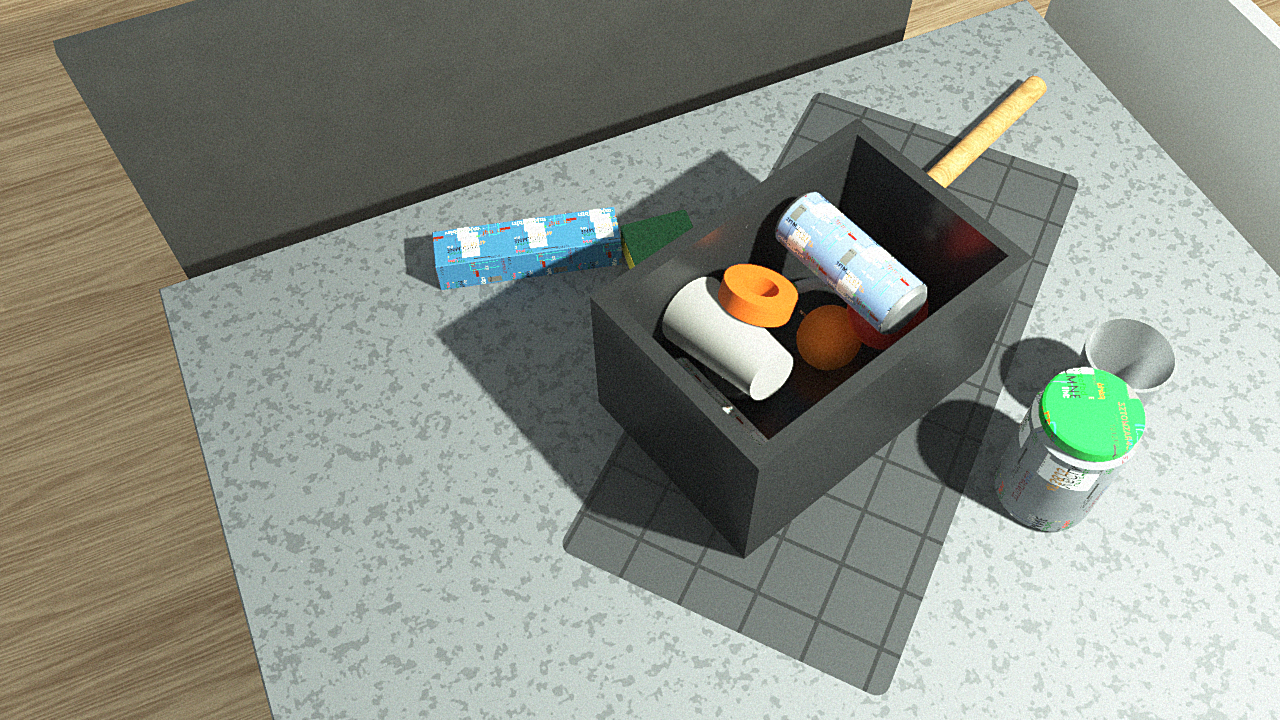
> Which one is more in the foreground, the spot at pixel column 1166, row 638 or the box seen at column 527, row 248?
spot at pixel column 1166, row 638
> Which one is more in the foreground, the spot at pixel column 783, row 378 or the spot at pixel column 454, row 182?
spot at pixel column 783, row 378
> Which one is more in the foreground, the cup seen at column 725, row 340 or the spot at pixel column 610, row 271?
cup seen at column 725, row 340
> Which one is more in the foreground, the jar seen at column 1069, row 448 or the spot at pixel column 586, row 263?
jar seen at column 1069, row 448
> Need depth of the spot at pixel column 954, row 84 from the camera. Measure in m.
1.268
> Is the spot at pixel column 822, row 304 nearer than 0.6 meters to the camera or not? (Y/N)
N.
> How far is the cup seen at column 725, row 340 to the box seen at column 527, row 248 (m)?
0.256
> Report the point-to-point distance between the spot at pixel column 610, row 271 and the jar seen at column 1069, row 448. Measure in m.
0.470
